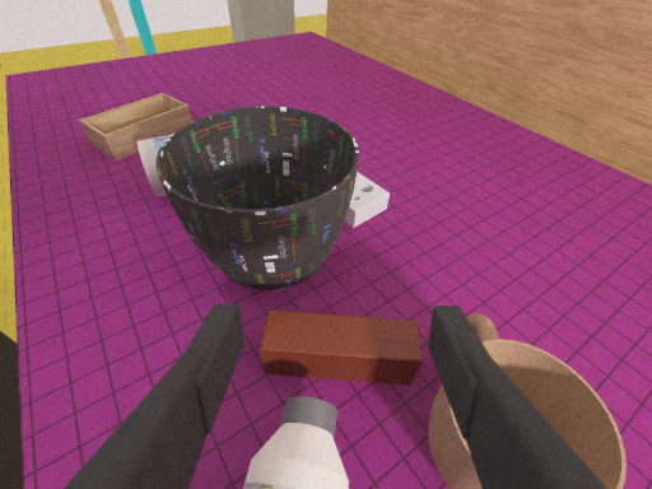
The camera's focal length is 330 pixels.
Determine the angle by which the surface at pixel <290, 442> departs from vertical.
55 degrees
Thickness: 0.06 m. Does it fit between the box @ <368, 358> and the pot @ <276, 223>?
no
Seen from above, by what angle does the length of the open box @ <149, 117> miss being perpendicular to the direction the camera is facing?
52 degrees
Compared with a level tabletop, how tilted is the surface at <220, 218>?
89 degrees
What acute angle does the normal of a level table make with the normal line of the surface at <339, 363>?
90 degrees
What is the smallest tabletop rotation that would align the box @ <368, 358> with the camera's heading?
88 degrees
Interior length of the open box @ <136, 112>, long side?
0.11 m
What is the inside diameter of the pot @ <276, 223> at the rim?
0.14 m
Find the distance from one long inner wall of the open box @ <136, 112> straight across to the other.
0.05 m
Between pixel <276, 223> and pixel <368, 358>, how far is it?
0.10 m
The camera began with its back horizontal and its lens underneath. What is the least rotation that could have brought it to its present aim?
44 degrees
